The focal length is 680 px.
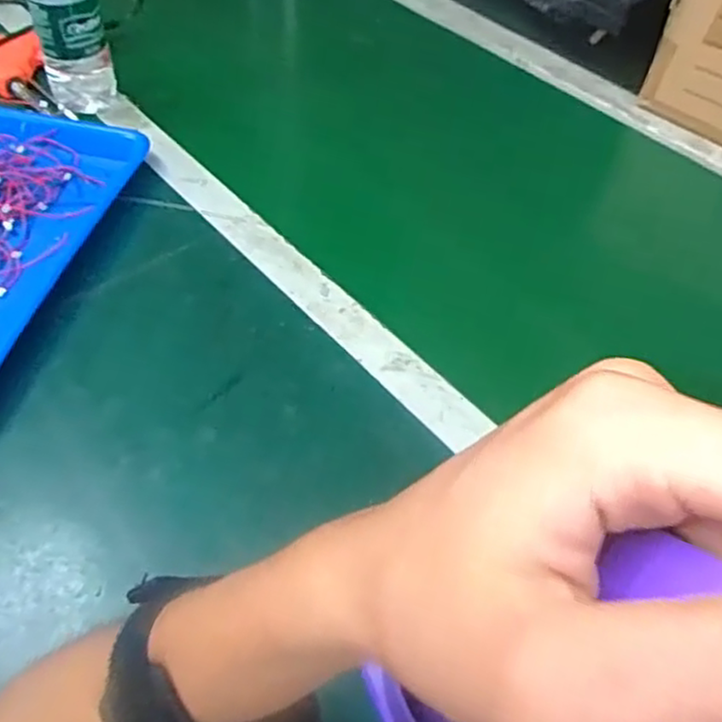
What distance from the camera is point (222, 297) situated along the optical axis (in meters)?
0.55

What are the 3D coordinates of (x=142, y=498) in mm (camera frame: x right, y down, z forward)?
(-141, 87, 441)

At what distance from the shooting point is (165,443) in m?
0.47

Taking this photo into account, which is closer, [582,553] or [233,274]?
[582,553]

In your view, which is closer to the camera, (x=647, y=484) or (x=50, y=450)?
(x=647, y=484)

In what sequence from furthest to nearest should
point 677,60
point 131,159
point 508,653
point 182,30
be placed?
point 182,30 > point 677,60 > point 131,159 > point 508,653

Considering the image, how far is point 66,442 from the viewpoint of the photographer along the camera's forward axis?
456 millimetres

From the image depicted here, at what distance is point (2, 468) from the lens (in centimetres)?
45.0

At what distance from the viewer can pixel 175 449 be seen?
463 mm

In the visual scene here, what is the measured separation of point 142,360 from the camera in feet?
1.65

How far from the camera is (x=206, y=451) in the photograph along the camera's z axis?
0.47m

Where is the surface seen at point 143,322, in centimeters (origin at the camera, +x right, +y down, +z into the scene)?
(-17.1, -3.2, 52.6)

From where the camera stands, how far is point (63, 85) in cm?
67.9

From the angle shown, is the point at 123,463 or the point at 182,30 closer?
the point at 123,463

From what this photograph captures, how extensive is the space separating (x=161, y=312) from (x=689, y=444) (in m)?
0.46

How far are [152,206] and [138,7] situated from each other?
339mm

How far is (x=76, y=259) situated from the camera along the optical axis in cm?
56.0

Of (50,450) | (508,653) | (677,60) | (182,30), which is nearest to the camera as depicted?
(508,653)

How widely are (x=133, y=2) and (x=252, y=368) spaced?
0.54 m

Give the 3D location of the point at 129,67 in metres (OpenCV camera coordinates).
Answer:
(-0.275, -0.349, 0.774)

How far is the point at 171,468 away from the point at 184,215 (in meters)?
0.25

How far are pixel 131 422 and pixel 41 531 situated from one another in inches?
3.48

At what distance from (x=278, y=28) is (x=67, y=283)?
0.80m
